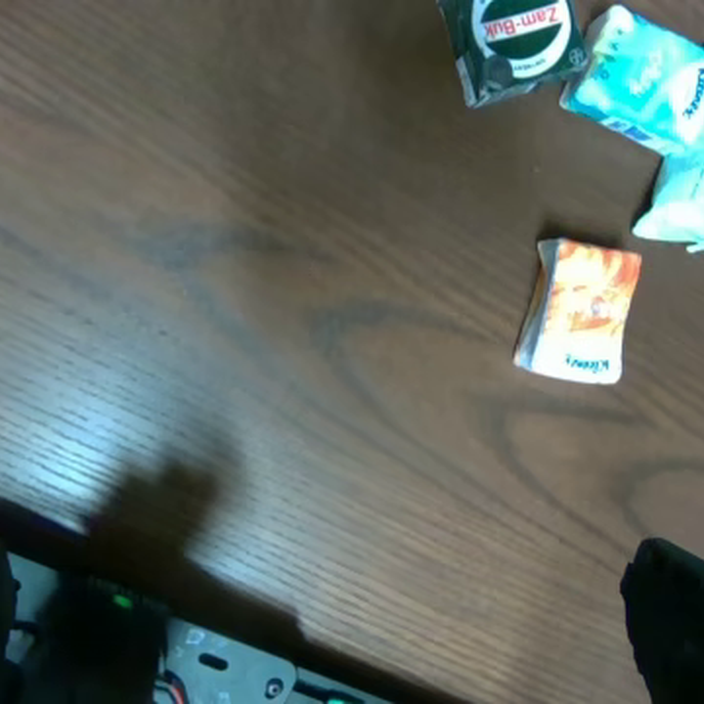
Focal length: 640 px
To center on the dark green Zam-Buk box at pixel (515, 38), the arm must translate right.
Ignoring sideways offset, the dark green Zam-Buk box at pixel (515, 38) is ahead of the fingertips along the gripper's pointing direction by 29.6 cm.
